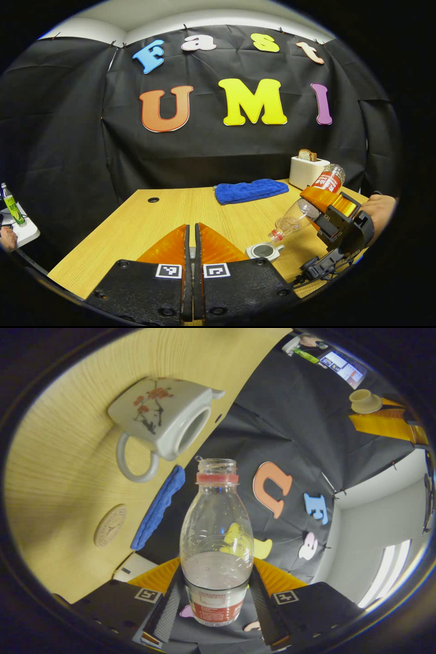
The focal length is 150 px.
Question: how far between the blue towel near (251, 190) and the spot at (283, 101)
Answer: 54.5 cm

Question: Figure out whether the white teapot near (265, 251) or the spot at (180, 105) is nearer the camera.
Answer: the white teapot near (265, 251)

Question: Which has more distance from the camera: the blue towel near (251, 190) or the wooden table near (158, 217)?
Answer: the blue towel

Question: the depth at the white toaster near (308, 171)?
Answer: 56.1 cm

